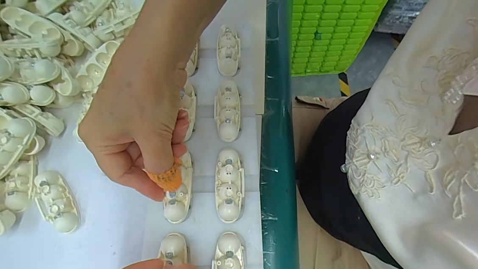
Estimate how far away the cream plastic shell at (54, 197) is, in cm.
22.5
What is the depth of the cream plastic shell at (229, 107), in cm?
24.2
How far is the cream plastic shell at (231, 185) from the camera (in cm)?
21.6
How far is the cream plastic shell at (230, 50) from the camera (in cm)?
27.0
